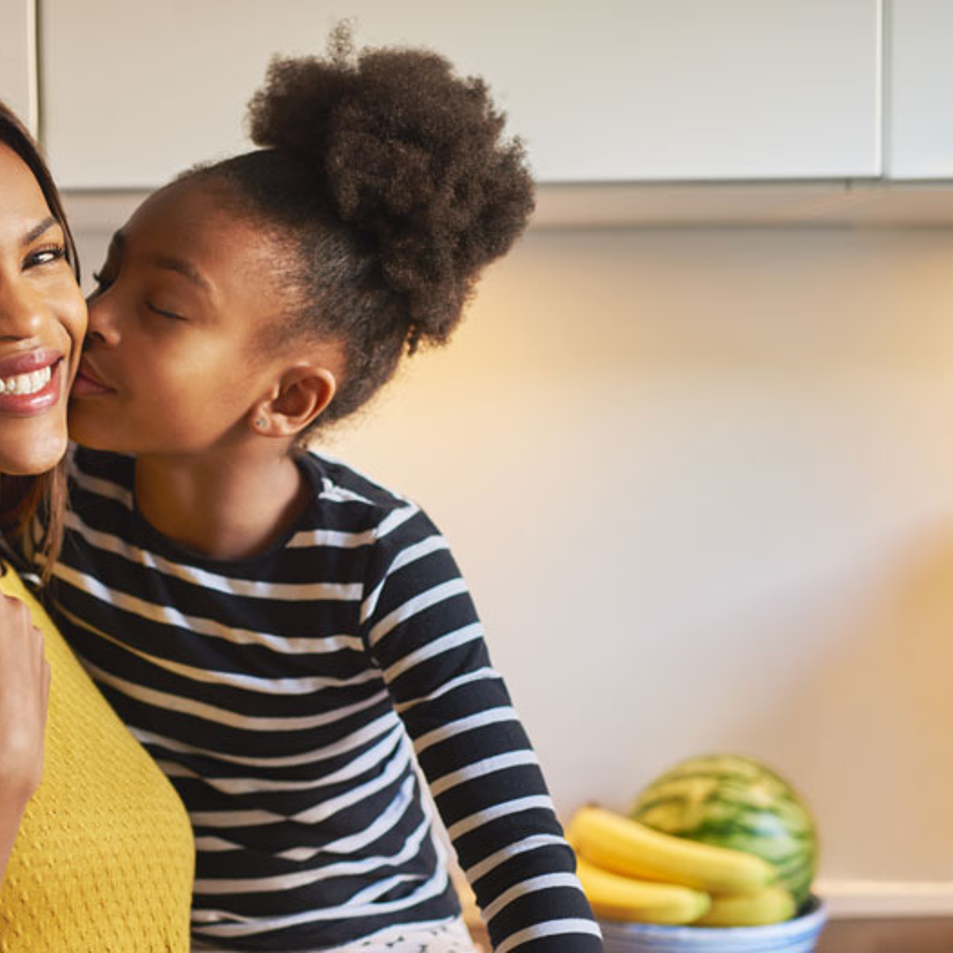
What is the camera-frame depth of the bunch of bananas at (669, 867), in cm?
136.9
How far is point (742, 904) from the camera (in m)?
1.369
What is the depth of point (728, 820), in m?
1.432
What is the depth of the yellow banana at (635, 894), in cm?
135.4
